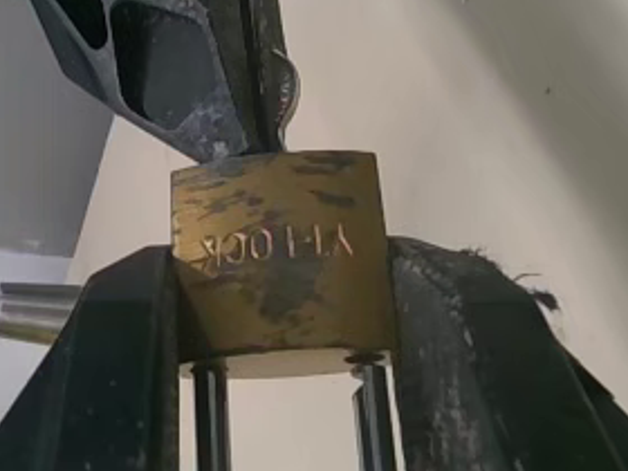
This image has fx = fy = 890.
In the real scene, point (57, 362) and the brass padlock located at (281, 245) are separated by 30 mm, point to point.
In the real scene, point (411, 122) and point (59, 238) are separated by 601 mm, point to point.
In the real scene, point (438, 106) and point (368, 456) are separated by 156 mm, point to point.
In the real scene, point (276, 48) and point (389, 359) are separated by 40 mm, point to point.
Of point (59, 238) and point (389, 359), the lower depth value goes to point (389, 359).
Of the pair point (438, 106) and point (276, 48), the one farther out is point (438, 106).
